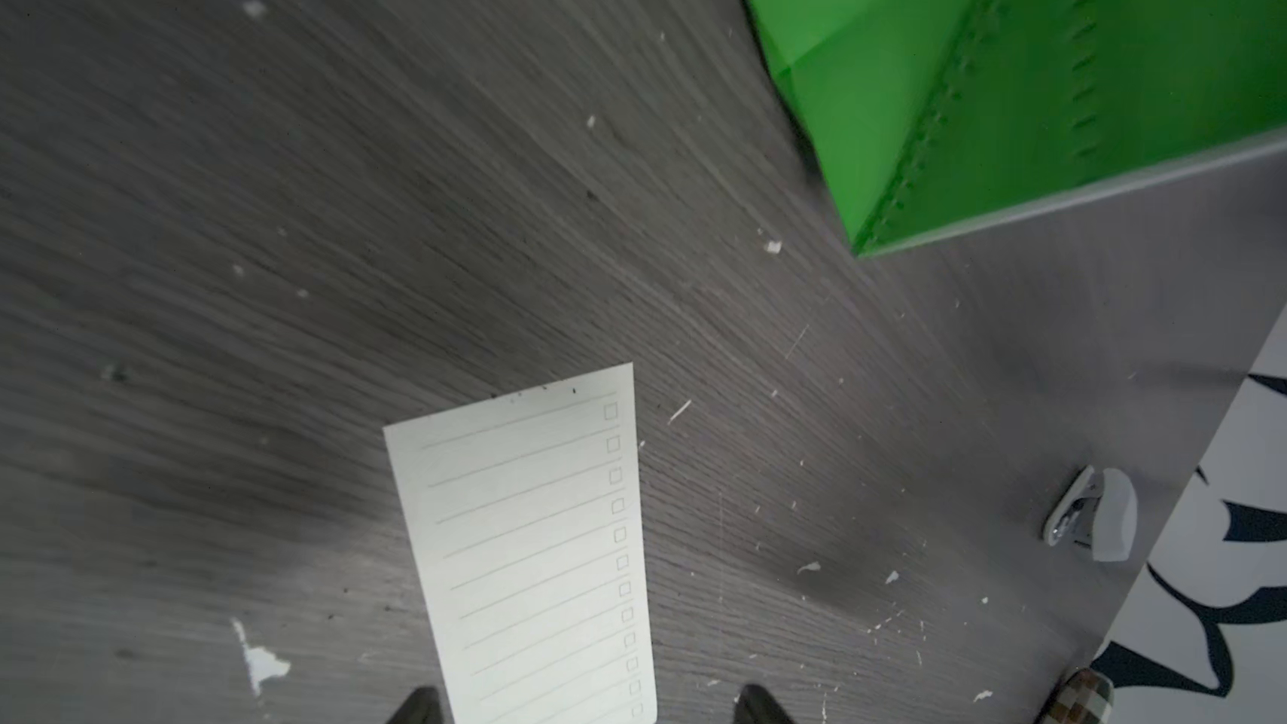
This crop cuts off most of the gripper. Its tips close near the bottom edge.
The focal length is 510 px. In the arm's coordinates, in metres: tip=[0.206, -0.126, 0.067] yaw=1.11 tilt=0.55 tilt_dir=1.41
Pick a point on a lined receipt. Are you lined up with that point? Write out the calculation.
Lined receipt: pixel (518, 468)
Where the gripper would land: (485, 574)
Error right in the image ~ 0.010 m
Error up in the image ~ 0.026 m
Image right, in the arm's axes = (cos(yaw), sin(yaw)) = (cos(1.11), sin(1.11)) = (0.445, 0.896)
Image up, in the arm's axes = (-sin(yaw), cos(yaw)) = (-0.896, 0.445)
Move = error right * image right + error up * image up = 0.010 * (0.445, 0.896) + 0.026 * (-0.896, 0.445) = (-0.019, 0.021) m
Goal = tip + move = (0.206, -0.126) + (-0.019, 0.021) = (0.187, -0.105) m
Length of the move = sqrt((-0.019)**2 + 0.021**2) = 0.028 m
Lined up (within 0.02 m)? 0.028 >= 0.02, so no
